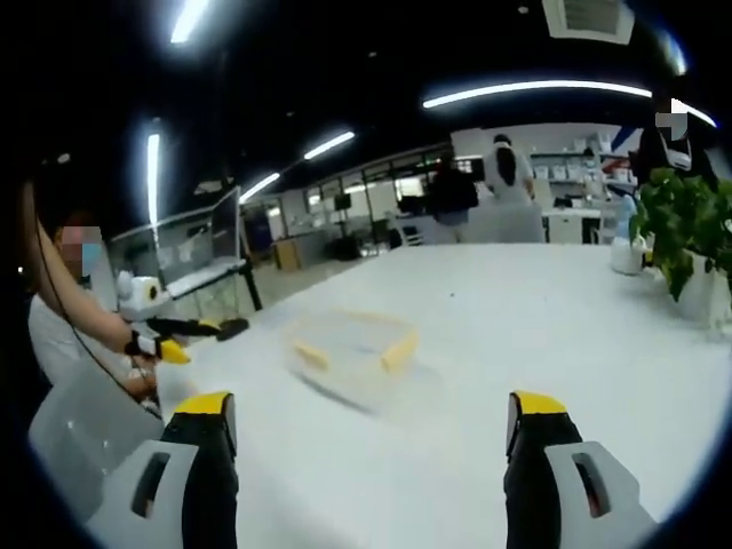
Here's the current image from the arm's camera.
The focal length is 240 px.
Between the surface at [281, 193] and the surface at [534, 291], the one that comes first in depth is the surface at [534, 291].
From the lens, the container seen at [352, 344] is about 1.4 feet away.
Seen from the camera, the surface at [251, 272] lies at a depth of 2.9 feet.
